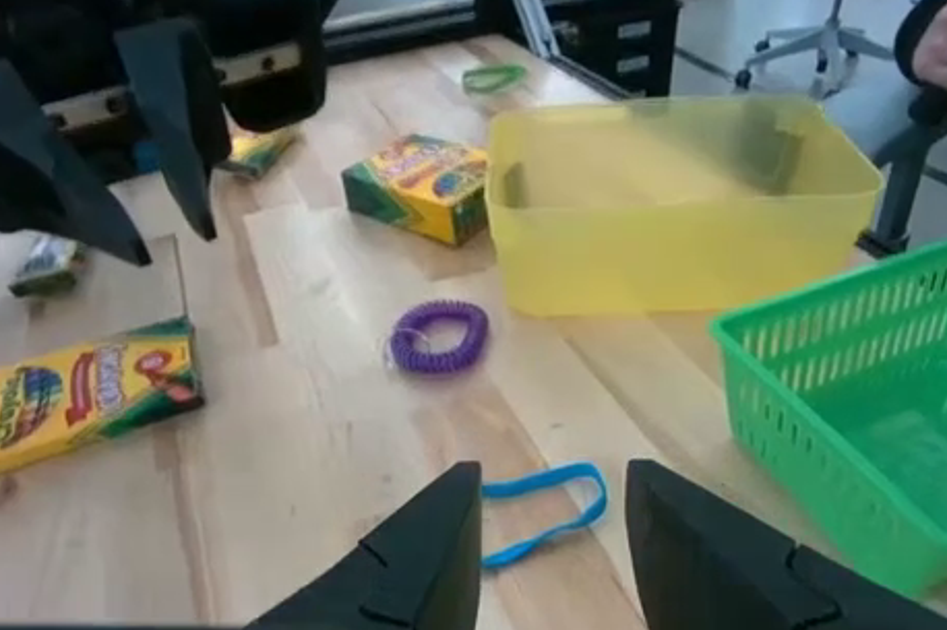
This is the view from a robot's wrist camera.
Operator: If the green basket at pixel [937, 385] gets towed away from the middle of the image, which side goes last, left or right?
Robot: left
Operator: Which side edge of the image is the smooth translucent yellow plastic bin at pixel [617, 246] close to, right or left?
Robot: right
